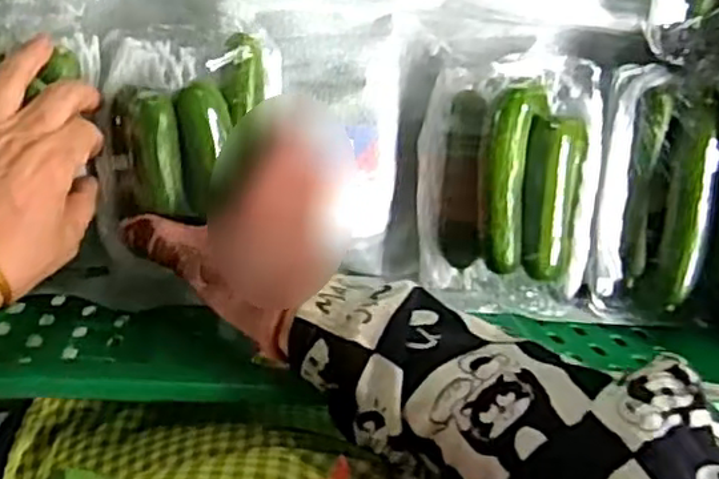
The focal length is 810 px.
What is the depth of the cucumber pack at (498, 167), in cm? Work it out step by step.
Edges: (531, 48), (531, 316)
Real size ~ 18.1 cm
Size in pixels = 316 - 48 = 268 px
Depth = focal length * real size / size in pixels = 810 * 18.1 / 268 = 54.7 cm
